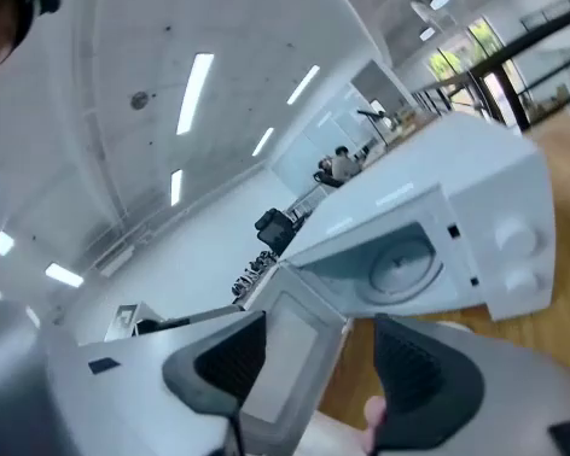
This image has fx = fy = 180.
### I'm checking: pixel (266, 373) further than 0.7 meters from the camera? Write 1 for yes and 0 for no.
0

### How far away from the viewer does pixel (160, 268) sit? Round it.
about 4.1 meters

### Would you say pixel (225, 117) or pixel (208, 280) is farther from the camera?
pixel (208, 280)

